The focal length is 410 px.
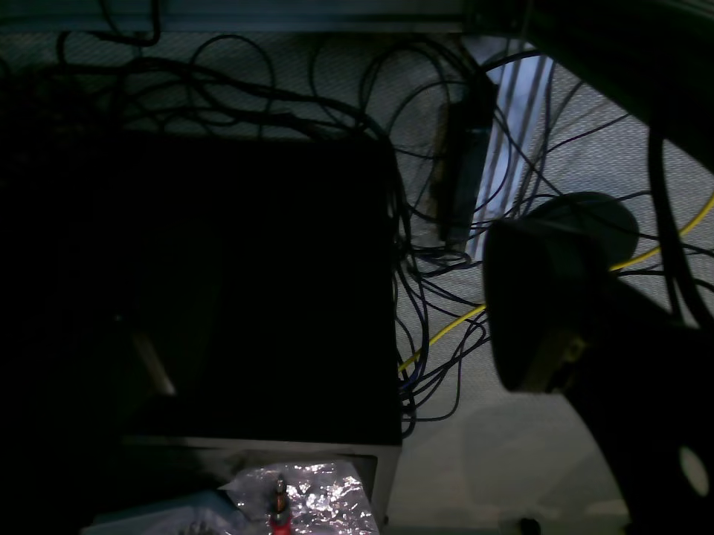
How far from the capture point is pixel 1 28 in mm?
576

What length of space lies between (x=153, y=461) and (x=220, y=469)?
0.163 ft

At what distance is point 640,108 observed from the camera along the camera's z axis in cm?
27.0

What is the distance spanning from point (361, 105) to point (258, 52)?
6.89 inches

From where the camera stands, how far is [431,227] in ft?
2.57

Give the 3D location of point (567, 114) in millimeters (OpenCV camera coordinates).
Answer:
(347, -252, 658)

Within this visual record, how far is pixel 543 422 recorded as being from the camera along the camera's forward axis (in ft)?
3.45

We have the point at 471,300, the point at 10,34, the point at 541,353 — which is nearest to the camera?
the point at 541,353

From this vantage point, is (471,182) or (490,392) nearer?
(471,182)

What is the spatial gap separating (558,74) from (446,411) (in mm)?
798

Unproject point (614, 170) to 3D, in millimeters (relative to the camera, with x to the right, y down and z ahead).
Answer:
(460, -173, 712)

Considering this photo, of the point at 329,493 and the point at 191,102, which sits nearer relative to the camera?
the point at 329,493

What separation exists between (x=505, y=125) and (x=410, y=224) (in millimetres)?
241

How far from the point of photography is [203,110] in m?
0.68

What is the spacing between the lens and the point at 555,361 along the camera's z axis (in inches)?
2.98

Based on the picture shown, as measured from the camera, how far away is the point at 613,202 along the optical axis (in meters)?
0.74

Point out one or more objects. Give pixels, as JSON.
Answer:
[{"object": "dark box", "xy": [251, 290]}]

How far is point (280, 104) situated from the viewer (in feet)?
2.20
